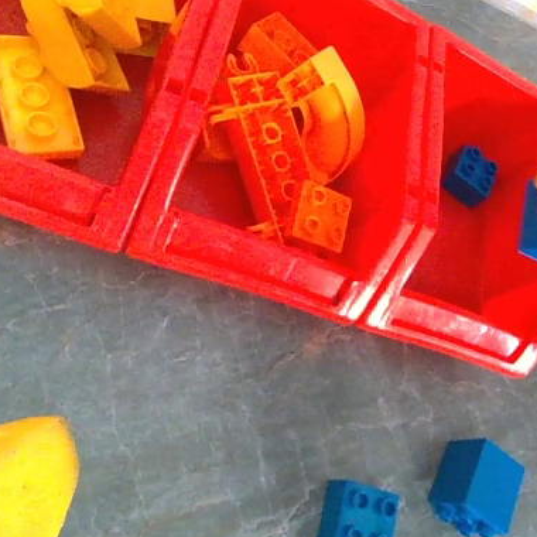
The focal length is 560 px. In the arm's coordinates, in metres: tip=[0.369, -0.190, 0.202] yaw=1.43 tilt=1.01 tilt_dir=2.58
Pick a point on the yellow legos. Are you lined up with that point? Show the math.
Yellow legos: at (47, 10)
Going straight down, the gripper lands at: (117, 474)
Offset right in the picture ~ -0.070 m
Offset up in the picture ~ 0.196 m
Picture right, in the arm's axes = (cos(yaw), sin(yaw)) = (cos(1.43), sin(1.43)) = (0.140, 0.990)
Picture up, in the arm's axes = (-sin(yaw), cos(yaw)) = (-0.990, 0.140)
Move = offset right * picture right + offset up * picture up = -0.070 * (0.140, 0.990) + 0.196 * (-0.990, 0.140) = (-0.204, -0.042) m
New position = tip + move = (0.369, -0.190) + (-0.204, -0.042) = (0.165, -0.232) m
Distance to move = sqrt((-0.204)**2 + (-0.042)**2) = 0.208 m
Lined up (within 0.02 m)? 0.208 >= 0.02, so no
